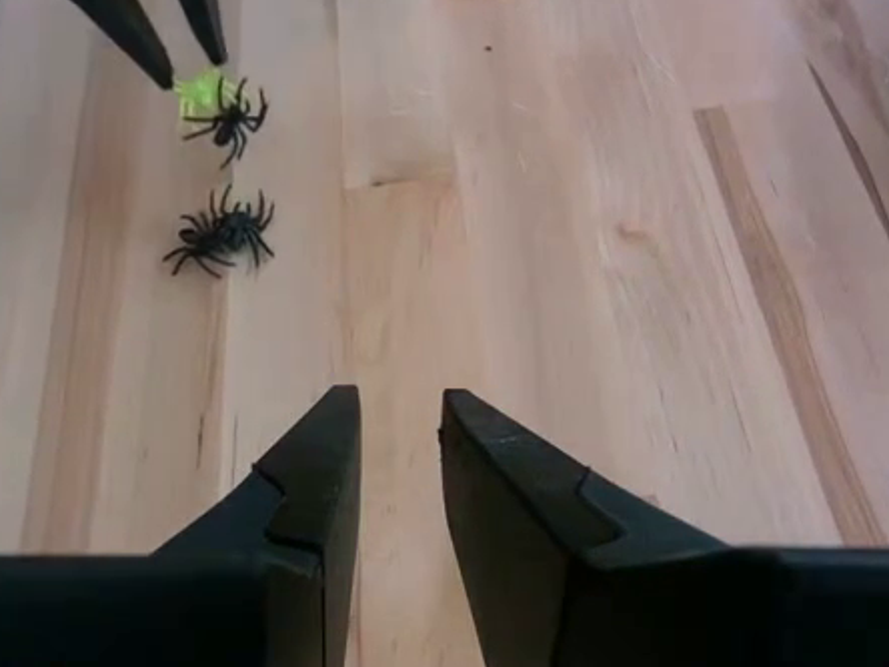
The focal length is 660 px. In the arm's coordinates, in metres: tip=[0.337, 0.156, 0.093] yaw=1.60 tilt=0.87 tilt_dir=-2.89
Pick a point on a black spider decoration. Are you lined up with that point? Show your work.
Black spider decoration: at (223, 229)
Going straight down, the gripper lands at: (467, 526)
Error right in the picture ≈ -0.083 m
Error up in the picture ≈ 0.112 m
Picture right, in the arm's axes = (cos(yaw), sin(yaw)) = (cos(1.60), sin(1.60)) = (-0.029, 1.000)
Picture up, in the arm's axes = (-sin(yaw), cos(yaw)) = (-1.000, -0.029)
Move = error right × picture right + error up × picture up = -0.083 × (-0.029, 1.000) + 0.112 × (-1.000, -0.029) = (-0.110, -0.086) m
New position = tip + move = (0.337, 0.156) + (-0.110, -0.086) = (0.227, 0.070) m
Length of the move = √((-0.110)² + (-0.086)²) = 0.140 m
Lined up (within 0.02 m)? 0.140 ≥ 0.02, so no
